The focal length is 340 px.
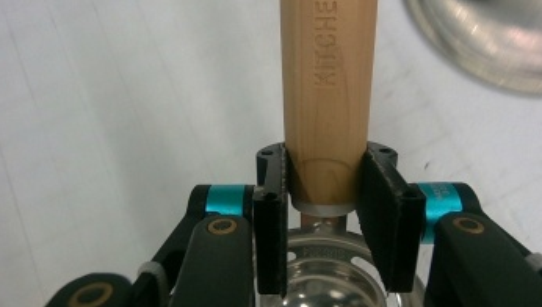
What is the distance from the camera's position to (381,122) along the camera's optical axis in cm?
17.9

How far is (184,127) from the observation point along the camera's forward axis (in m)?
0.183

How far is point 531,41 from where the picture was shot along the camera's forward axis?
0.182m

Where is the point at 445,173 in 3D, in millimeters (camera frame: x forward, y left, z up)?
(170, -90, -10)

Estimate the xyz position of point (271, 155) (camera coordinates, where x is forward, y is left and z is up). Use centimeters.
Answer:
(9.8, 0.0, -0.1)

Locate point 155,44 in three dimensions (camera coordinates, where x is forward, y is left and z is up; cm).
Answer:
(19.6, 6.5, 6.1)

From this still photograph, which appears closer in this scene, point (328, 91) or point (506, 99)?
point (328, 91)

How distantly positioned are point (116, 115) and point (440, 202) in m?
0.167

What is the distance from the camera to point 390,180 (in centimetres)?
8.1

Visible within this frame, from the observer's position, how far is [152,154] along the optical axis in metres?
0.180

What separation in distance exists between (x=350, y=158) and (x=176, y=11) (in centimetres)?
15.3

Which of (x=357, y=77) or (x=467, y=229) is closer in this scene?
(x=467, y=229)

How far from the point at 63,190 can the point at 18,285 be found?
49 millimetres

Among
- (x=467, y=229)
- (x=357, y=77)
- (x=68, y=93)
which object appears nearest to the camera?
(x=467, y=229)

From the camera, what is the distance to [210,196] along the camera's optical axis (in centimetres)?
8.3

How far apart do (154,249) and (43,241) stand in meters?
0.057

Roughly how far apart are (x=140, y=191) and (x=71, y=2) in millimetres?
123

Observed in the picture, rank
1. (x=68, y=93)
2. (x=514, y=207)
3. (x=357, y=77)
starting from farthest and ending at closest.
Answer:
(x=68, y=93)
(x=514, y=207)
(x=357, y=77)

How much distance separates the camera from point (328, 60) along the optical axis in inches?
3.60

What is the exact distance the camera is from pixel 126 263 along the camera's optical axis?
166 millimetres

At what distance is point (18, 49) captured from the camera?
0.200 meters

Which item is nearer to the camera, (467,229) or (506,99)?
(467,229)

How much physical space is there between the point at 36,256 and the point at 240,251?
0.158 metres
